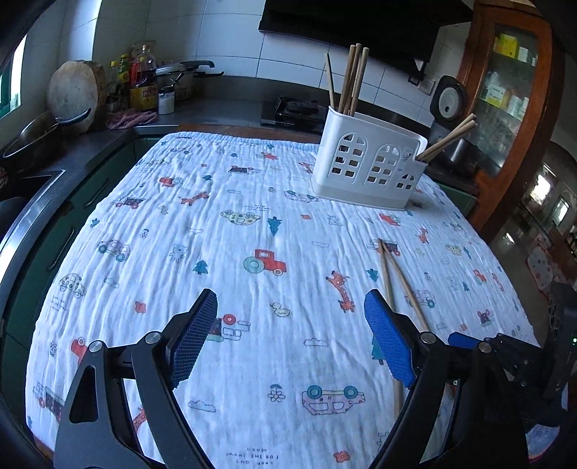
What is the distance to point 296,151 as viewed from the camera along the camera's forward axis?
0.490 metres

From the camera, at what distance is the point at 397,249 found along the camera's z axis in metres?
0.299

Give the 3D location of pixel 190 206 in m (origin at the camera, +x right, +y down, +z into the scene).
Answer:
(-0.139, -0.037, 0.283)

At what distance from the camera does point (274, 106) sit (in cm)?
88.0

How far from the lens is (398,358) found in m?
0.073

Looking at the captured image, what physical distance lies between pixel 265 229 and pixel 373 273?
5.69 inches

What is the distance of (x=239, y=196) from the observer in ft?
1.066

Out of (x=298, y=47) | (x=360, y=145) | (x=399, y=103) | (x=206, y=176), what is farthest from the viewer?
(x=399, y=103)

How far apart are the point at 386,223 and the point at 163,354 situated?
1.151ft

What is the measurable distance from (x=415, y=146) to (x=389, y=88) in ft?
3.324

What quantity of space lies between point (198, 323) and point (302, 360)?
11.7cm

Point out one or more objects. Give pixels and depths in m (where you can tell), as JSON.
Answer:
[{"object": "holder", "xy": [368, 166], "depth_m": 0.322}, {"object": "loose chopsticks", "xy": [401, 281], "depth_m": 0.253}, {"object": "round chopping board", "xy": [74, 93]}, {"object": "wooden cabinet", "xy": [505, 90]}, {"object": "white cartoon-print cloth", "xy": [252, 234], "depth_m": 0.267}]

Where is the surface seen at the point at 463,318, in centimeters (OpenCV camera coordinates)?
(24.1, 11.8, 22.4)

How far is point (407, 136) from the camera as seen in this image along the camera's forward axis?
0.283m

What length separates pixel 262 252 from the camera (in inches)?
9.81

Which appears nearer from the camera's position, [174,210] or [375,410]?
[375,410]

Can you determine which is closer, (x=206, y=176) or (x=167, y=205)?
(x=167, y=205)

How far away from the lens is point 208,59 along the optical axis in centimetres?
79.8
